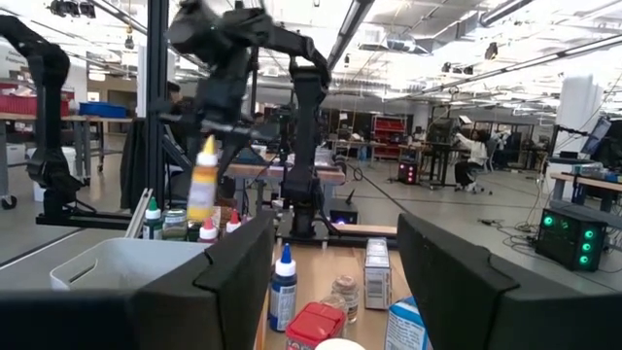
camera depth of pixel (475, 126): 5.29 meters
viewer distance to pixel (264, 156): 2.33 meters
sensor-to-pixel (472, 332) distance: 0.07 meters
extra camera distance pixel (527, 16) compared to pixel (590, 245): 1.35 meters
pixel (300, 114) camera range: 0.73 meters
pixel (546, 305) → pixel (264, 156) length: 2.31 meters
